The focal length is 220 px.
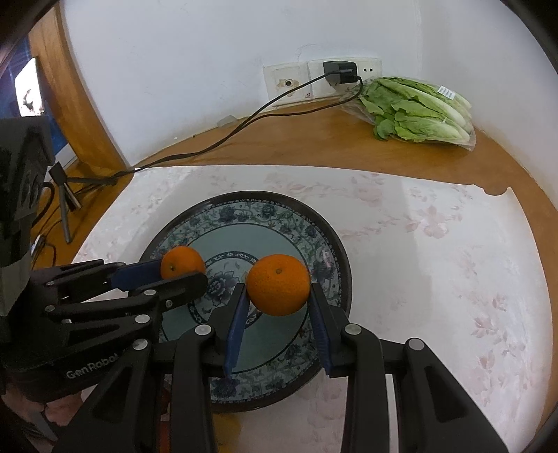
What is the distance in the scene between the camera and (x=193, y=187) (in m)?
0.256

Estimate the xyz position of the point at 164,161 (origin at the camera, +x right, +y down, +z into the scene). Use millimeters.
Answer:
(-205, -131, 332)

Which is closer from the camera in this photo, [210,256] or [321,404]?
[321,404]

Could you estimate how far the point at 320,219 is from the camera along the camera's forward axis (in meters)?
0.161

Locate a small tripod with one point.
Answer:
(66, 195)

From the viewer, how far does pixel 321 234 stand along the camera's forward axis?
0.515 ft

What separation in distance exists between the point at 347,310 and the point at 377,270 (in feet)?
0.162

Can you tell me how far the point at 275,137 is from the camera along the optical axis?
0.998 feet

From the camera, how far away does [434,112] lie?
0.708 feet

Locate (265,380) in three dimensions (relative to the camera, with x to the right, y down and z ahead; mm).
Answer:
(-8, 86, 105)

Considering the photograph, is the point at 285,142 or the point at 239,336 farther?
the point at 285,142

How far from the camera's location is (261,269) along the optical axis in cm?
11.2

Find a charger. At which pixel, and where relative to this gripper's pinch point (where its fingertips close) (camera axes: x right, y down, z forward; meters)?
[340,71], offset (0.105, -0.316, 0.153)

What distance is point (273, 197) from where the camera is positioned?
0.187 meters

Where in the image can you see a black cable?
(219,143)

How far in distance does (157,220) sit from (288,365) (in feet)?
0.704

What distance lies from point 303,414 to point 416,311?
10.2cm

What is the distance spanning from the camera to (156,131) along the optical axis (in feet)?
1.138

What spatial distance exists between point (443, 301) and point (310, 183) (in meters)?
0.169
